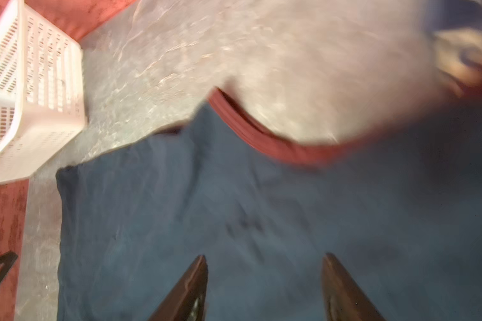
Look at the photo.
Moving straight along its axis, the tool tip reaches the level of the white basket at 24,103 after 0.254 m.
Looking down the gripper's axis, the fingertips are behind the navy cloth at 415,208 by 0.063 m.
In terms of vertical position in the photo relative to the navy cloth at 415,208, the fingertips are further down.
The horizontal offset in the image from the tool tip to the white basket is 0.350 m left.
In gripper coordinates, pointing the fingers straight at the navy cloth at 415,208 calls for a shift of 0.119 m right and 0.026 m down.
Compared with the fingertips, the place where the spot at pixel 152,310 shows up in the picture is lower.
